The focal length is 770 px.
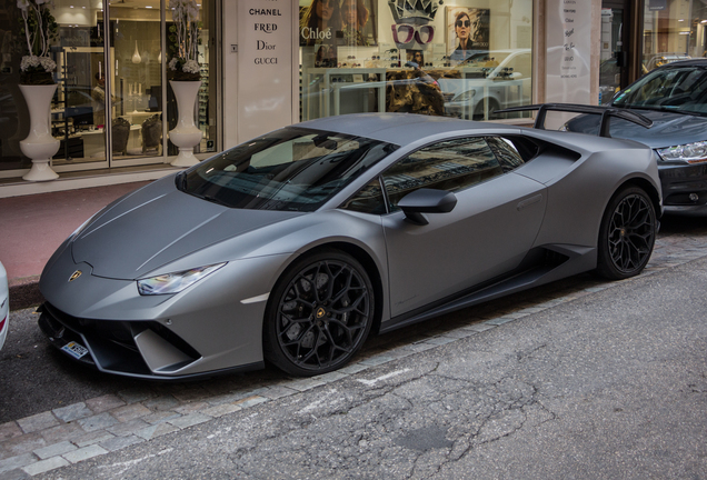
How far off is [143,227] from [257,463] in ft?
5.36

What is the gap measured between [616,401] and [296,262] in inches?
67.9

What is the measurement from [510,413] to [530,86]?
40.9 ft

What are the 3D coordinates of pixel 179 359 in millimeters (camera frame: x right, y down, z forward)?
(-830, 570, 3662)

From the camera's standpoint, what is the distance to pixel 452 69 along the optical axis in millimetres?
13523

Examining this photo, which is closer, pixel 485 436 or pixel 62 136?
pixel 485 436

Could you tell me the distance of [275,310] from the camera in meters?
3.82

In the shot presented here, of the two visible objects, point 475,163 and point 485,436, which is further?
point 475,163

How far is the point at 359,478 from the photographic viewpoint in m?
3.06

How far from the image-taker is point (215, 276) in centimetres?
367

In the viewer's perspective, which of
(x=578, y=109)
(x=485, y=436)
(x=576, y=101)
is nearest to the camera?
(x=485, y=436)

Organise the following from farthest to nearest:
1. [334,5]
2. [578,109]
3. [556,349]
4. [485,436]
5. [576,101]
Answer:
[576,101], [334,5], [578,109], [556,349], [485,436]

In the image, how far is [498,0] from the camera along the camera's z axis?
14375 mm

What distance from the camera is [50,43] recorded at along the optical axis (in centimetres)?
949

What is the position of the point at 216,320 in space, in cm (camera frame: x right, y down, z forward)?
(-65, 38, 365)

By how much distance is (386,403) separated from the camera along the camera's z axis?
3.73m

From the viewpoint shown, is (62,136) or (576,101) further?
(576,101)

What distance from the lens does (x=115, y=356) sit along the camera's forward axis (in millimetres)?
3748

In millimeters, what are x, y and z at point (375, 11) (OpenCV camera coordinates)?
(353, -3719, 12500)

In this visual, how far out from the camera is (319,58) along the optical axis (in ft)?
38.7

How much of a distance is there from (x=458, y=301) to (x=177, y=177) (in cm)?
203

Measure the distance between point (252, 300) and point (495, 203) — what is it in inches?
71.2

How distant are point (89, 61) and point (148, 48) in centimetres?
84
